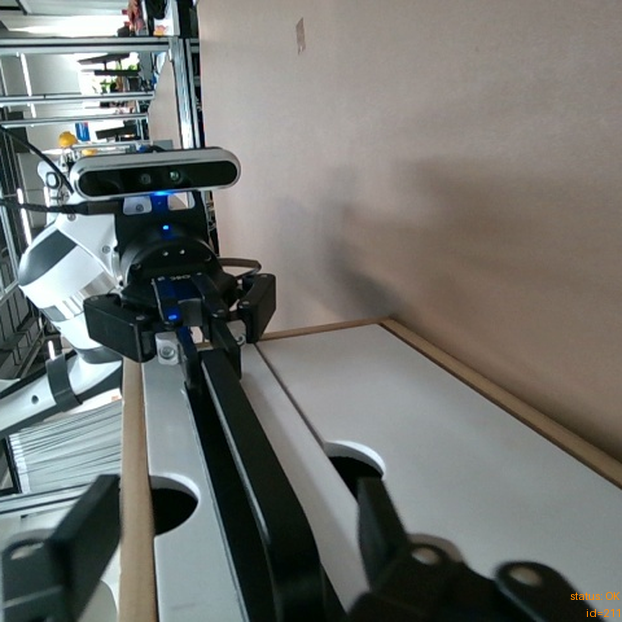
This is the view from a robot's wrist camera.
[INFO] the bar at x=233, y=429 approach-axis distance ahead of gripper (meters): 0.02
